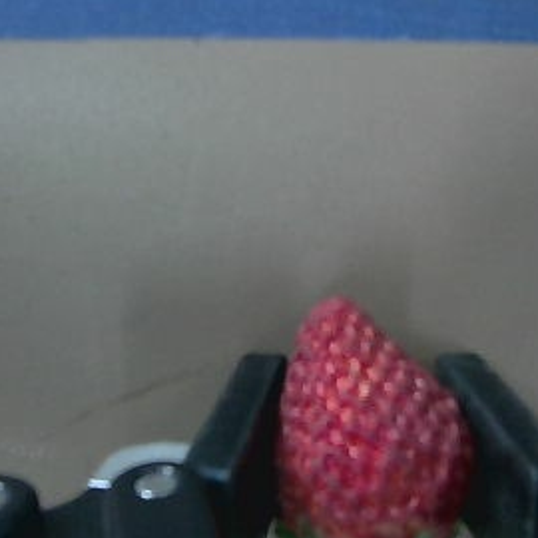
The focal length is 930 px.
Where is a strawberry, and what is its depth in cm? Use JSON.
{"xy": [373, 429], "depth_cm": 12.8}
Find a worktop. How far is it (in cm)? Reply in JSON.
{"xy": [40, 228], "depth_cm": 14.4}
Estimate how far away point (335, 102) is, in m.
0.139
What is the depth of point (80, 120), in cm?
14.0
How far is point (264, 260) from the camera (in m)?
0.145
